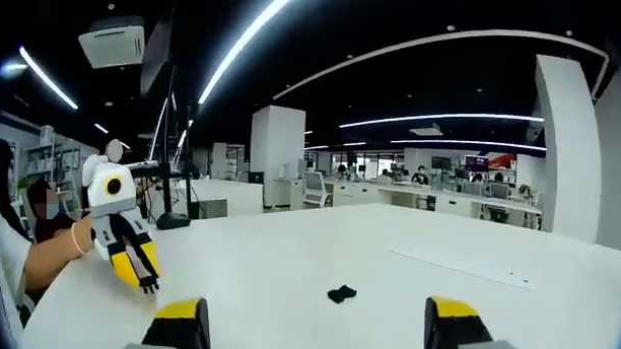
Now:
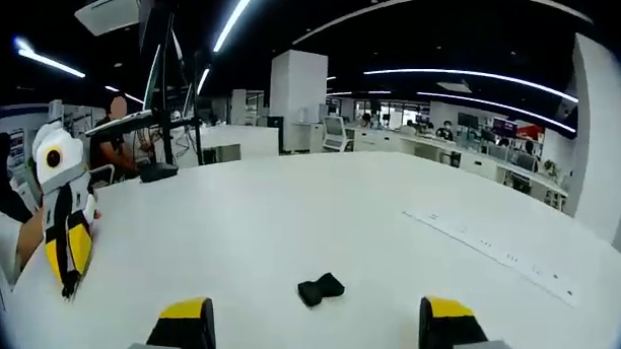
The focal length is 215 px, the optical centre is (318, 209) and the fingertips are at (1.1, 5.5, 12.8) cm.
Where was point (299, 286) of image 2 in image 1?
[328, 293]
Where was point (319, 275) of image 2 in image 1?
[338, 286]
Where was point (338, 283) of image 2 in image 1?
[351, 290]
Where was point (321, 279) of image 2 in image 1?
[340, 288]
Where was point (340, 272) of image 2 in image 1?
[350, 285]
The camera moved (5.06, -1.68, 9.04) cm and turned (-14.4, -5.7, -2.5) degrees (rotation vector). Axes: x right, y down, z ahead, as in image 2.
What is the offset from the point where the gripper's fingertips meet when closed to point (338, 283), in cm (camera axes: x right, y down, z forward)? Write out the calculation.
Match in image 1: (351, 290)
Lens distortion: too large to triangulate
Depth by eye ≈ 14.6 cm
Right of the camera ≈ 1.5 cm
Down from the camera ≈ 5.3 cm
From the fingertips = (right, down, depth) - fingertips = (1.5, 5.3, 14.6) - (1.1, 5.5, 12.8) = (0.4, -0.2, 1.8) cm
Is that point where the fingertips would close? no
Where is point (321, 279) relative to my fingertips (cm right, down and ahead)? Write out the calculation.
Match in image 1: (340, 288)
Lens distortion: too large to triangulate
Depth by eye ≈ 15.0 cm
Right of the camera ≈ 0.2 cm
Down from the camera ≈ 5.1 cm
From the fingertips = (right, down, depth) - fingertips = (0.2, 5.1, 15.0) - (1.1, 5.5, 12.8) = (-0.9, -0.4, 2.2) cm
Is that point where the fingertips would close? no
